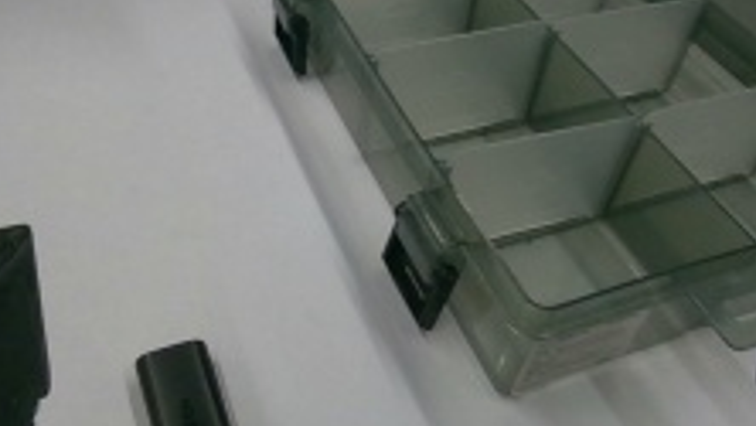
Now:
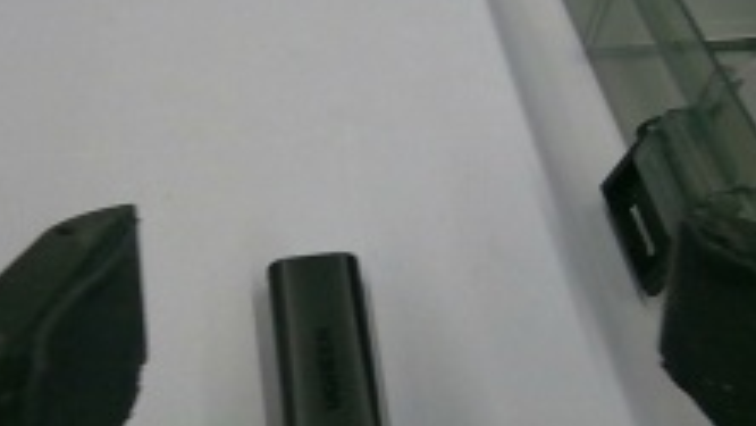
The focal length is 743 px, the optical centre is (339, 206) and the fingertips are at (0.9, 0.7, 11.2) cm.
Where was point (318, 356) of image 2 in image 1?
[184, 421]
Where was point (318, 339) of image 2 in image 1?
[182, 408]
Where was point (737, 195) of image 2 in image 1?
[459, 248]
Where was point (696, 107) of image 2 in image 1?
[425, 190]
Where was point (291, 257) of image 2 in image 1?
[152, 350]
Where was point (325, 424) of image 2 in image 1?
out of view
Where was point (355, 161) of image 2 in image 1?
[194, 268]
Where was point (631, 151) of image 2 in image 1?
[395, 227]
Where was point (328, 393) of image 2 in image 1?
out of view
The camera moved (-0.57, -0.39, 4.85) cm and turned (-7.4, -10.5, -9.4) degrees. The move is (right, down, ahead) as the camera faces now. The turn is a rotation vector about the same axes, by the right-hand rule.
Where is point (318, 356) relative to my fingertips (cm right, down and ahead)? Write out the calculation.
In image 1: (184, 421)
Lens distortion: small
Without the rotation = (184, 421) rotated by (7.4, 10.5, 9.4) degrees = (301, 301)
Shift in y = 301 - 356 = -55 px
Pixels from centre = 301 - 206 = 95 px
Depth = (focal length * move down - pixels from centre * move ahead) / shift = (743 * (-0.39) - 95 * 4.85) / (-55) = (-289.77 - 460.75) / (-55) = -750.52 / (-55) = 13.6 cm
Right of the camera = (x - centre x) * depth / focal length = (318 - 339) * 13.6 / 743 = -0.4 cm
Down from the camera = (y - centre y) * depth / focal length = (356 - 206) * 13.6 / 743 = 2.7 cm
From the fingertips = (right, down, depth) - fingertips = (-0.4, 2.7, 13.6) - (0.9, 0.7, 11.2) = (-1.3, 2.0, 2.4) cm
Between the fingers? no
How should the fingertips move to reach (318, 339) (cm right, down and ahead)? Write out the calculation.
In image 1: (182, 408)
Lens distortion: small
Without the rotation = (182, 408) rotated by (7.4, 10.5, 9.4) degrees = (301, 289)
Shift in y = 289 - 339 = -50 px
Pixels from centre = 289 - 206 = 83 px
Depth = (focal length * move down - pixels from centre * move ahead) / shift = (743 * (-0.39) - 83 * 4.85) / (-50) = (-289.77 - 402.55) / (-50) = -692.32 / (-50) = 13.8 cm
Right of the camera = (x - centre x) * depth / focal length = (318 - 339) * 13.8 / 743 = -0.4 cm
Down from the camera = (y - centre y) * depth / focal length = (339 - 206) * 13.8 / 743 = 2.5 cm
From the fingertips = (right, down, depth) - fingertips = (-0.4, 2.5, 13.8) - (0.9, 0.7, 11.2) = (-1.3, 1.8, 2.6) cm
Between the fingers? no
